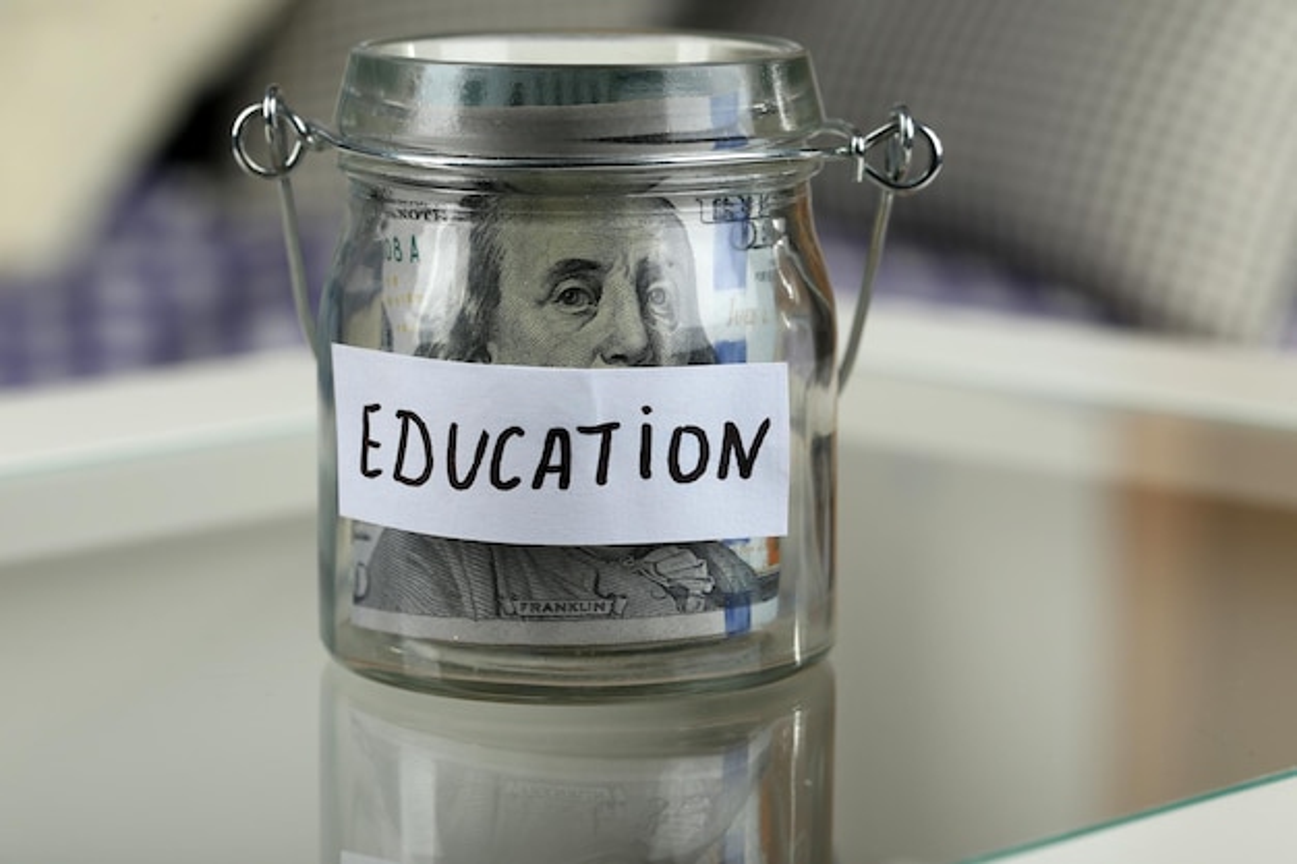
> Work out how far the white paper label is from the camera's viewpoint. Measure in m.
0.454
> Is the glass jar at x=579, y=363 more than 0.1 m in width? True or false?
false
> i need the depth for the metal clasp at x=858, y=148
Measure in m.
0.483
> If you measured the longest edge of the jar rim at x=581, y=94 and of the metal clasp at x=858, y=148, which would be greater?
metal clasp
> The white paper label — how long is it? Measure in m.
0.062
